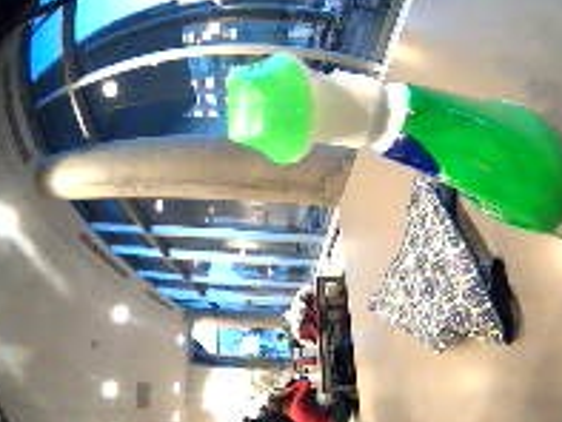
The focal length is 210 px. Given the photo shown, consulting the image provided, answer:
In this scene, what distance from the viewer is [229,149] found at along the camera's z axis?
1.797 meters

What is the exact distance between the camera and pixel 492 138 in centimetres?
5.8

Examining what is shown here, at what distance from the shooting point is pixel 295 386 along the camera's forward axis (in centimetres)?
176.1

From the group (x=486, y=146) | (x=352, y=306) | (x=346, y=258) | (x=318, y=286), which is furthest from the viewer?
(x=318, y=286)

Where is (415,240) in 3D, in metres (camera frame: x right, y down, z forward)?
(0.213, 0.045, 0.298)

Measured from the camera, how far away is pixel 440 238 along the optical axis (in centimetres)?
24.0

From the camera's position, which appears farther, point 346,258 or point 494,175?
point 346,258

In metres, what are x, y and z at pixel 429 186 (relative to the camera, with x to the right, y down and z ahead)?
(0.236, -0.047, 0.295)

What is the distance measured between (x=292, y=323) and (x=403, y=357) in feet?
5.189

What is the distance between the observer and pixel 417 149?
0.075 meters

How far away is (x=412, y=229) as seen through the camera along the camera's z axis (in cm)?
31.5

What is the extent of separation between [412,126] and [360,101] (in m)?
0.023

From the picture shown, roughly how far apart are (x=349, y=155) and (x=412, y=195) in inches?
58.52

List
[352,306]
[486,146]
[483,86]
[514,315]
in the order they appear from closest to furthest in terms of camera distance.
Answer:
1. [486,146]
2. [514,315]
3. [483,86]
4. [352,306]

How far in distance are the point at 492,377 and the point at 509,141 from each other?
283 millimetres

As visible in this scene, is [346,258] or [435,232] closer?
[435,232]

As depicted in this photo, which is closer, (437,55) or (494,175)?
(494,175)

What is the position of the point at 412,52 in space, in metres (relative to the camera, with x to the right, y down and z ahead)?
(0.300, -0.427, 0.418)

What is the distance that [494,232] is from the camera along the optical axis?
17.5 cm

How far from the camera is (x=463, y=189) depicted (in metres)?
0.072

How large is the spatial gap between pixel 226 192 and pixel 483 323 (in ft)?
6.319

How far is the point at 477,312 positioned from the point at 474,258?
0.067 metres

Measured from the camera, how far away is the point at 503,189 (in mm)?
61
